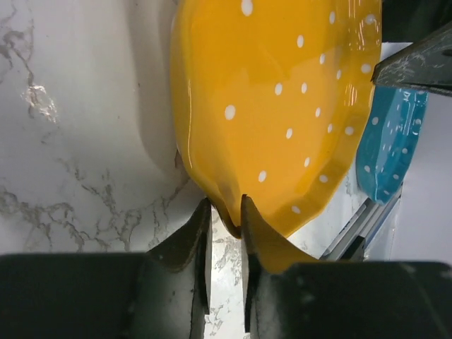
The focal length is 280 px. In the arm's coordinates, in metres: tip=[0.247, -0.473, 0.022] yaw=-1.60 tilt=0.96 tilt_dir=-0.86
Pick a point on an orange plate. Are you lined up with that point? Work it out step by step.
Orange plate: pixel (272, 86)
Where the gripper would land if lowered vertically: (227, 205)
Gap right in the image ≈ 0.038 m
Gap up in the image ≈ 0.061 m
Image right, in the arm's axes = (cos(yaw), sin(yaw)) = (cos(-1.60), sin(-1.60)) = (-0.029, -1.000)
Image up, in the arm's axes = (-sin(yaw), cos(yaw)) = (1.000, -0.029)
Move = gap right × image right + gap up × image up = 0.038 × (-0.029, -1.000) + 0.061 × (1.000, -0.029) = (0.060, -0.040) m
Target = tip + move = (0.247, -0.473) + (0.060, -0.040) = (0.307, -0.513) m
Distance to move = √(0.060² + (-0.040)²) = 0.072 m
Lined up (within 0.02 m)? 0.072 ≥ 0.02, so no
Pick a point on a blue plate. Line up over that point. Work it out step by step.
Blue plate: pixel (388, 152)
Where the gripper would land if lowered vertically: (227, 205)
Gap right in the image ≈ 0.326 m
Gap up in the image ≈ -0.027 m, after correcting for the viewing angle (in raw pixels, the point is above the landing spot)
Image right, in the arm's axes = (cos(yaw), sin(yaw)) = (cos(-1.60), sin(-1.60)) = (-0.029, -1.000)
Image up, in the arm's axes = (-sin(yaw), cos(yaw)) = (1.000, -0.029)
Move = gap right × image right + gap up × image up = 0.326 × (-0.029, -1.000) + (-0.027) × (1.000, -0.029) = (-0.036, -0.325) m
Target = tip + move = (0.247, -0.473) + (-0.036, -0.325) = (0.211, -0.798) m
Distance to move = √((-0.036)² + (-0.325)²) = 0.327 m
Already lined up (within 0.02 m)? 0.327 ≥ 0.02, so no
